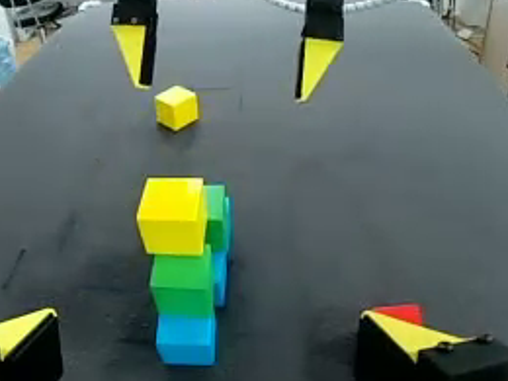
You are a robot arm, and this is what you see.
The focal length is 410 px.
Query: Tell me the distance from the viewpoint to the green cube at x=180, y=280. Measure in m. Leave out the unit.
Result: 0.207
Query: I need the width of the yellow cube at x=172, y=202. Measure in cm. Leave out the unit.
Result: 3.4
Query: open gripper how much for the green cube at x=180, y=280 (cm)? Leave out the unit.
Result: 3.1
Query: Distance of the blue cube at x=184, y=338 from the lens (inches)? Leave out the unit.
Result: 8.3
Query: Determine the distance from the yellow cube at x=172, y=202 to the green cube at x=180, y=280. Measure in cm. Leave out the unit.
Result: 4.1
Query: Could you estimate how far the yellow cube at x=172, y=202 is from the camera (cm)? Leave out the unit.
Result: 21.0
